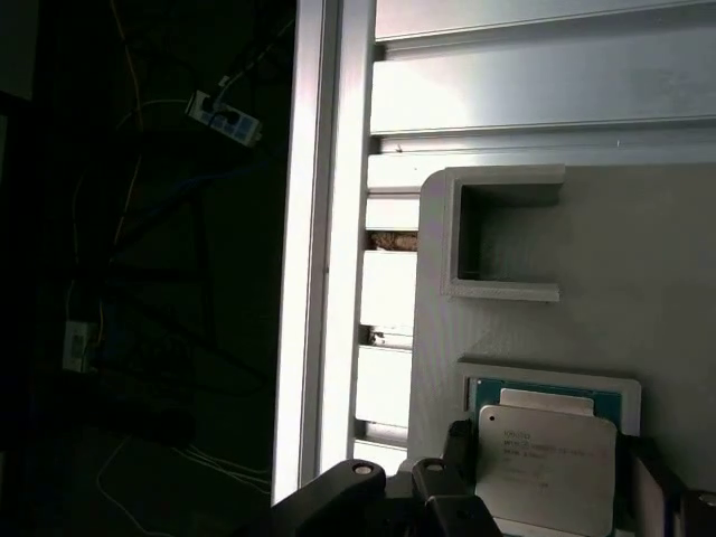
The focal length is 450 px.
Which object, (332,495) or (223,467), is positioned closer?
(332,495)

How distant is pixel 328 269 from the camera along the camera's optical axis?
6.76 inches

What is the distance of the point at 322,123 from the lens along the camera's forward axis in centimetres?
16.6

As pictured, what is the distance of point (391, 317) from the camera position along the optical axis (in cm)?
16.6

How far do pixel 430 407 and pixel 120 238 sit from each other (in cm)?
132.8

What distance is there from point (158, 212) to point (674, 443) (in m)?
1.271

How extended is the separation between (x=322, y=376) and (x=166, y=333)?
1142mm

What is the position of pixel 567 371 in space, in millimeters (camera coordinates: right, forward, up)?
(66, 137, -29)

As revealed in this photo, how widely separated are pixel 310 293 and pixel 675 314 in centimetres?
11.7

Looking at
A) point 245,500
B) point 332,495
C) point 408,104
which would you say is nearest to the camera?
point 332,495

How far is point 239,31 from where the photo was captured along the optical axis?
1.083m

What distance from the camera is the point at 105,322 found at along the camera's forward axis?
1283 millimetres

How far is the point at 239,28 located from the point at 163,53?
267 mm

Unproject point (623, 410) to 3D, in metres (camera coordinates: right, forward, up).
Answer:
(0.077, 0.126, -0.038)

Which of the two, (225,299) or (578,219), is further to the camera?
(225,299)

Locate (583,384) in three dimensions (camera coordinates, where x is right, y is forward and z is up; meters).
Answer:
(0.068, 0.132, -0.032)

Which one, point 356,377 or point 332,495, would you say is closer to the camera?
point 332,495

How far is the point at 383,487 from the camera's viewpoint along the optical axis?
5.21 inches

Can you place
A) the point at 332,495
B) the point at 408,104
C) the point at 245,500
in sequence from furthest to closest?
the point at 245,500 > the point at 408,104 > the point at 332,495

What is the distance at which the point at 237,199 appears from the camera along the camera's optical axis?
1087 millimetres

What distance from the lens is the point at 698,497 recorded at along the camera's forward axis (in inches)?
4.44

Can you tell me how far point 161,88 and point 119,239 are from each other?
1.445 feet

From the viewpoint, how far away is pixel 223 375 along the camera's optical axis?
1106 mm
